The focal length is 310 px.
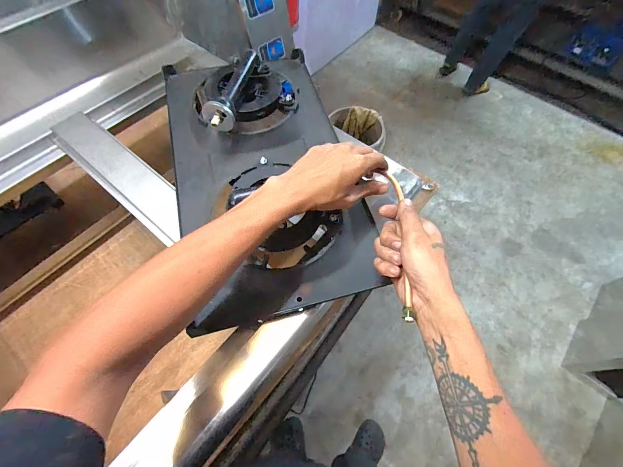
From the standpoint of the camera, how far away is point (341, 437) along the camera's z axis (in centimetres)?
115.7

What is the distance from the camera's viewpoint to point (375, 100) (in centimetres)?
200.2

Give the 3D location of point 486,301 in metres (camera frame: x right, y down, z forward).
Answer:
(0.831, 0.325, 1.465)

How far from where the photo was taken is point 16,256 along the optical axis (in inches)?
31.44

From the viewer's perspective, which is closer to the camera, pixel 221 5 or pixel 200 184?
pixel 200 184

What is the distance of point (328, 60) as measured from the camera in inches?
85.35

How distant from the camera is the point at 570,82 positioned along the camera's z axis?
2082 millimetres

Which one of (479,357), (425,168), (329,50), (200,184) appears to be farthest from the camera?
(329,50)

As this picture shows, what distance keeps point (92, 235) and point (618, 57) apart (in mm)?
2820

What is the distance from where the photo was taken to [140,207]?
50.3 centimetres

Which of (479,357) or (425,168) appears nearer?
(479,357)

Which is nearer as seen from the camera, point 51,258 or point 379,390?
point 51,258

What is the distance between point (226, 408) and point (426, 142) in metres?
1.935

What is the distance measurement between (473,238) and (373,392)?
0.939 meters

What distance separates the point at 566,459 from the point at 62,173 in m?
1.952

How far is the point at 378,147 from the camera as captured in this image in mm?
1609

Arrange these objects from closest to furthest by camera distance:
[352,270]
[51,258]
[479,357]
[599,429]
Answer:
1. [479,357]
2. [352,270]
3. [51,258]
4. [599,429]

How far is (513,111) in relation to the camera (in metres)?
1.993

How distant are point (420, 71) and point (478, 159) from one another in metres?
0.830

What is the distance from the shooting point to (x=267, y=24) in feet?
3.650

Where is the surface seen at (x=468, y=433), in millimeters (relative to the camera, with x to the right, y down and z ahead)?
(147, 188, 288)

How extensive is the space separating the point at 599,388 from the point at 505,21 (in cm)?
194.8

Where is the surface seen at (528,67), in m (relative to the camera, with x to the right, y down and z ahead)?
(1.527, -1.170, 2.165)
